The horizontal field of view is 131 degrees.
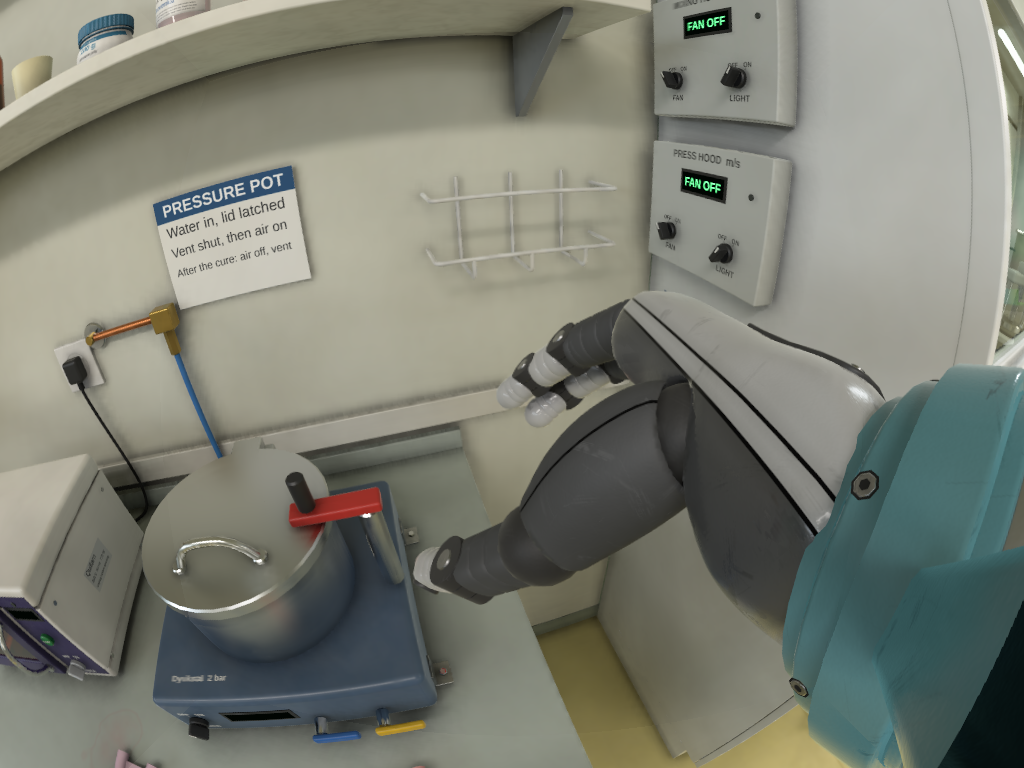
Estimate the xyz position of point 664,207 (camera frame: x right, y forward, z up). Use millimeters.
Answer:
(225, 600, 261)

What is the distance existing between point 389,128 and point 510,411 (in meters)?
0.508

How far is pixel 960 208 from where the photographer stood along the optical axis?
22.1 cm

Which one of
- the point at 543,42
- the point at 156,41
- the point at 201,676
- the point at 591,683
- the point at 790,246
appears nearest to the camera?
the point at 156,41

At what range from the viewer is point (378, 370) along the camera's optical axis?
0.679 m

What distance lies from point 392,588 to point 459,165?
0.538m

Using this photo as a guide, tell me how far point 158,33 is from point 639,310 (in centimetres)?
45.8

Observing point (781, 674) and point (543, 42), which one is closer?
point (543, 42)

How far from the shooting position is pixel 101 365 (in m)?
0.505

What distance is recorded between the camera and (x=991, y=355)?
8.82 inches

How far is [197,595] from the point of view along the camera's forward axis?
0.955ft

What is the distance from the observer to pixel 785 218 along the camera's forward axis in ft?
1.399

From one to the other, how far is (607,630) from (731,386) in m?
1.463

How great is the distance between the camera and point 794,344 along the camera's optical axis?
78 mm

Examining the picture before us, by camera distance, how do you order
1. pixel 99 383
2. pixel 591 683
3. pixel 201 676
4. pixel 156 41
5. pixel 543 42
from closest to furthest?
1. pixel 156 41
2. pixel 201 676
3. pixel 543 42
4. pixel 99 383
5. pixel 591 683

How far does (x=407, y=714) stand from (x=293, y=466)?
302mm

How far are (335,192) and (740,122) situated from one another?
1.751 feet

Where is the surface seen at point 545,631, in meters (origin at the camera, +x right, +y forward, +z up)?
(0.109, 1.300, -0.804)

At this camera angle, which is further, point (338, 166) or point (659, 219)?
point (659, 219)

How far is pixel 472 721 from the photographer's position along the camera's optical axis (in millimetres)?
383

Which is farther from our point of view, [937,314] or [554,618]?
[554,618]

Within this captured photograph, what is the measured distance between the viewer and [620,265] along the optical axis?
0.717m

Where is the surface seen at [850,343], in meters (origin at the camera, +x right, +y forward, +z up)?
(0.361, 0.382, 0.043)
